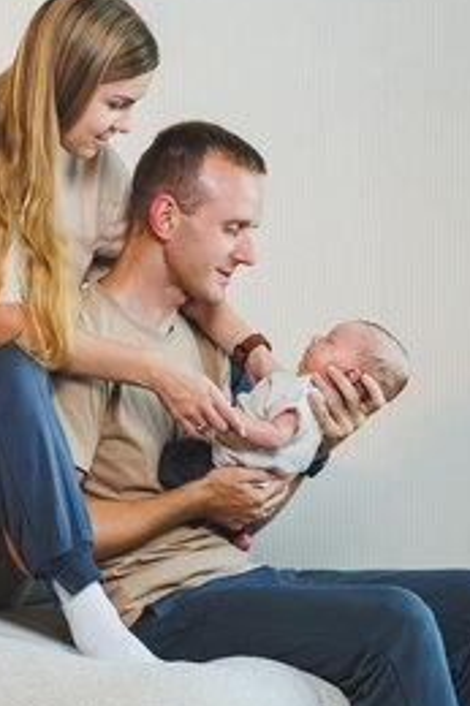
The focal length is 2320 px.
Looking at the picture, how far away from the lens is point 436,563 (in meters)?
3.73

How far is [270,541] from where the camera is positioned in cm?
366

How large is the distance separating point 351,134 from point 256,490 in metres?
1.06

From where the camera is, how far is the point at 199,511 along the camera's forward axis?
9.13 ft

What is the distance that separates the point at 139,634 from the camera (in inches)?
107

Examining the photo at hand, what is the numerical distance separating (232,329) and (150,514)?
354 millimetres

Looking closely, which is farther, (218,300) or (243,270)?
(243,270)

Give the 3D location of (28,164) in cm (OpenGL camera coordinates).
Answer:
(-25, 23, -280)

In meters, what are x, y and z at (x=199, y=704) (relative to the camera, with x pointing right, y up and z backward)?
(-0.04, -0.36, -2.37)

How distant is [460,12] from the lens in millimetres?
3715

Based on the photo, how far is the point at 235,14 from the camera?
142 inches

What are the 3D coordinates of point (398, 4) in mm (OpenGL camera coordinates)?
(259, 555, -3699)

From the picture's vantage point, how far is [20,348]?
2706mm

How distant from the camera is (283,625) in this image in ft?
8.56

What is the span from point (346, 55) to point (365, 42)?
4cm

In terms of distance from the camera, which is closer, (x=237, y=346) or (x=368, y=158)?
(x=237, y=346)

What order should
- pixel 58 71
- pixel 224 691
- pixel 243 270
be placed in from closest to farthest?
pixel 224 691
pixel 58 71
pixel 243 270

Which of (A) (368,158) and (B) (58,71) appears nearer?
(B) (58,71)

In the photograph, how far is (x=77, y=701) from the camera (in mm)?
2410

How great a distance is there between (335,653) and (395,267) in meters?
1.22

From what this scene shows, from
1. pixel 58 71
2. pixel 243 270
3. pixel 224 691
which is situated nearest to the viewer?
pixel 224 691

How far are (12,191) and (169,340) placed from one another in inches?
11.2

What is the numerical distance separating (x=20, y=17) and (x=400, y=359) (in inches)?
37.2
